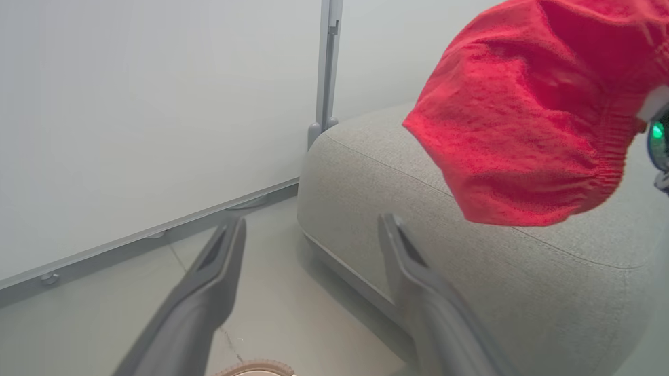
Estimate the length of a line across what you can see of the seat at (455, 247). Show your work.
Real size ≈ 54.3 cm
Edge pixels: (297, 210), (650, 294)
Apparent size = √((650 − 297)² + (294 − 210)²) = 363 px
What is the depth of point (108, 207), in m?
0.68
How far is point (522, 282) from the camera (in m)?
0.38
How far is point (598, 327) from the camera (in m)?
0.34
